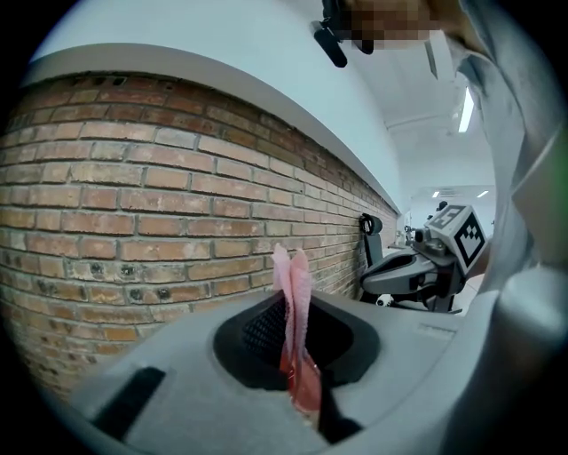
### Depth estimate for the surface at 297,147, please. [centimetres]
54.0 cm.

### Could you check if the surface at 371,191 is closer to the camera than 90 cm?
No.

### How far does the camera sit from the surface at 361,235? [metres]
1.043 m.

